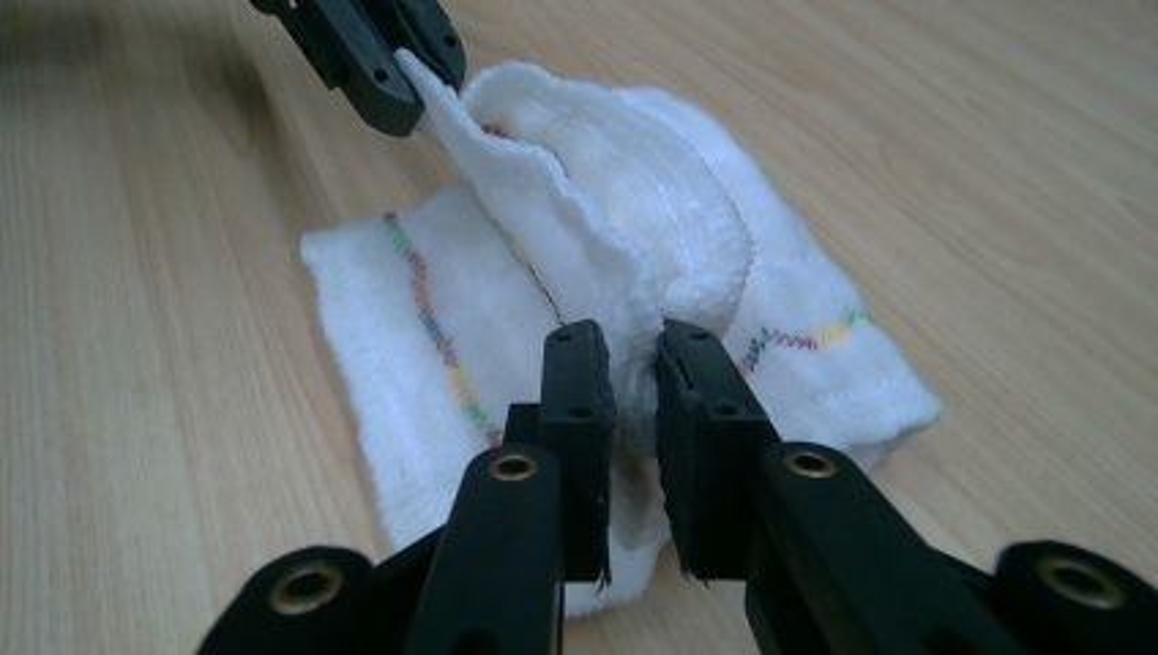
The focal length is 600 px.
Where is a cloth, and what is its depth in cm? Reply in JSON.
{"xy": [613, 219], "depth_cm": 12.5}
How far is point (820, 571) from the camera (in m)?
0.054
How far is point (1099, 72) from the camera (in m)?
0.289
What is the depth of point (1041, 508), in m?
0.158
